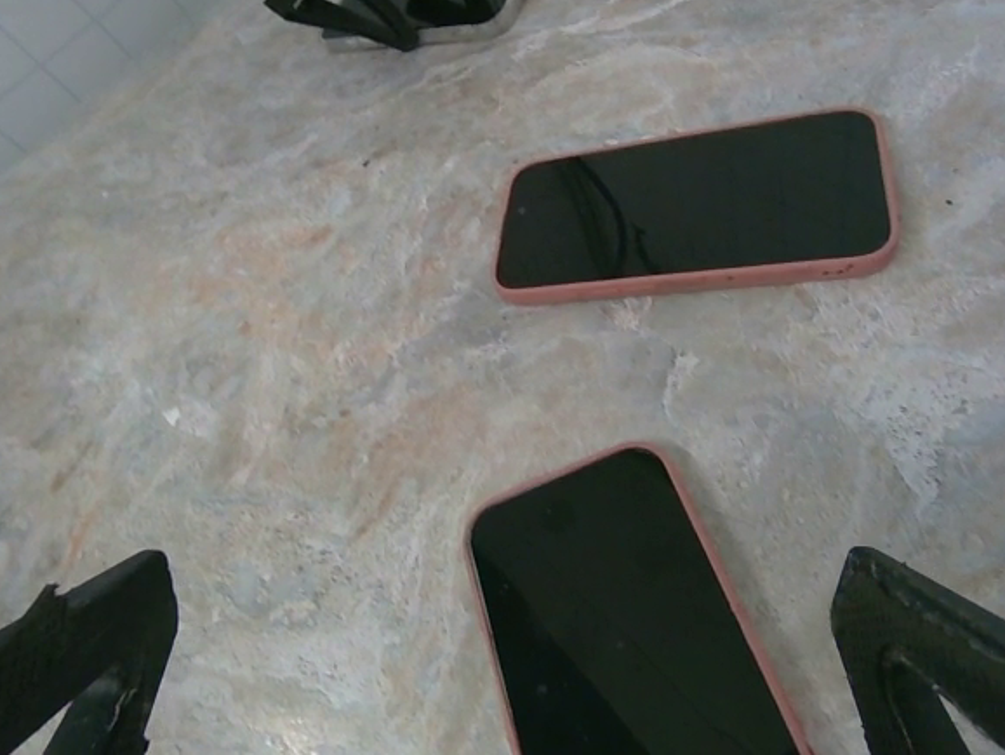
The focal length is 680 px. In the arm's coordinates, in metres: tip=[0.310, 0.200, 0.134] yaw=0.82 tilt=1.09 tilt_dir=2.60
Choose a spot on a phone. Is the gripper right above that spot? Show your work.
Phone: pixel (630, 654)
Going straight down, the gripper lands at: (668, 689)
Gap right in the image ≈ -0.010 m
Gap up in the image ≈ 0.009 m
Image right, in the arm's axes = (cos(yaw), sin(yaw)) = (cos(0.82), sin(0.82)) = (0.682, 0.731)
Image up, in the arm's axes = (-sin(yaw), cos(yaw)) = (-0.731, 0.682)
Move = gap right × image right + gap up × image up = -0.010 × (0.682, 0.731) + 0.009 × (-0.731, 0.682) = (-0.013, -0.001) m
Target = tip + move = (0.310, 0.200) + (-0.013, -0.001) = (0.297, 0.199) m
Length of the move = √((-0.013)² + (-0.001)²) = 0.013 m
Lined up (within 0.02 m)? 0.013 < 0.02, so yes
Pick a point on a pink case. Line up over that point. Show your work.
Pink case: pixel (858, 267)
Going straight down, the gripper lands at: (668, 689)
Gap right in the image ≈ 0.081 m
Gap up in the image ≈ 0.123 m
Image right, in the arm's axes = (cos(yaw), sin(yaw)) = (cos(0.82), sin(0.82)) = (0.682, 0.731)
Image up, in the arm's axes = (-sin(yaw), cos(yaw)) = (-0.731, 0.682)
Move = gap right × image right + gap up × image up = 0.081 × (0.682, 0.731) + 0.123 × (-0.731, 0.682) = (-0.035, 0.143) m
Target = tip + move = (0.310, 0.200) + (-0.035, 0.143) = (0.275, 0.343) m
Length of the move = √((-0.035)² + 0.143²) = 0.147 m
Already lined up (within 0.02 m)? 0.147 ≥ 0.02, so no
